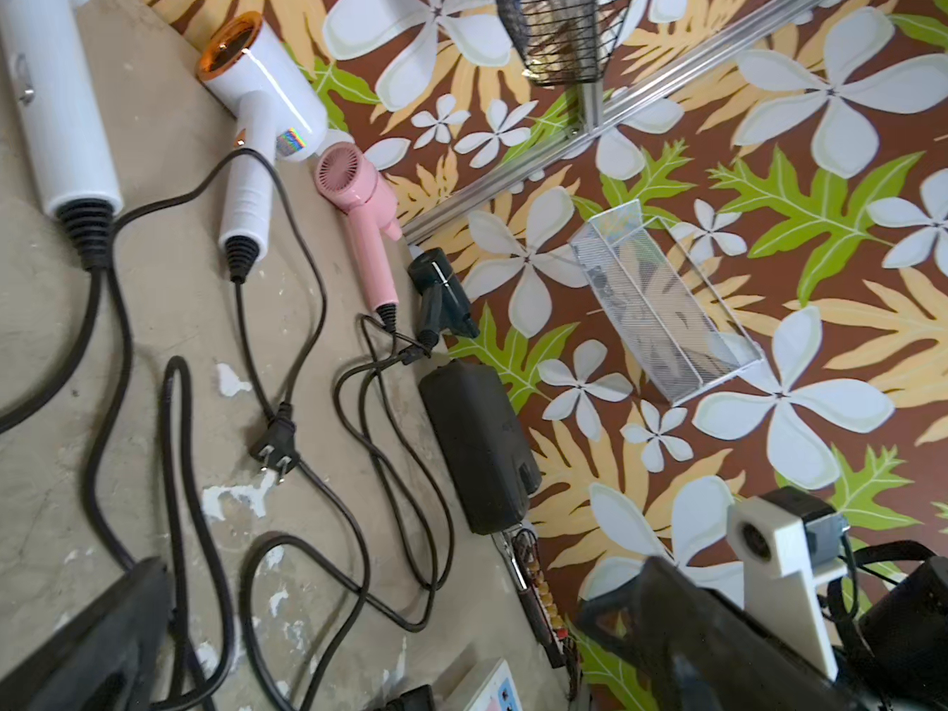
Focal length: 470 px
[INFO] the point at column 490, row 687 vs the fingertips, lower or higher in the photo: Lower
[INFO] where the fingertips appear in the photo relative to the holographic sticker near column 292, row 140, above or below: Below
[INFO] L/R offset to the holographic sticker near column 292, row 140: Left 4.5 inches
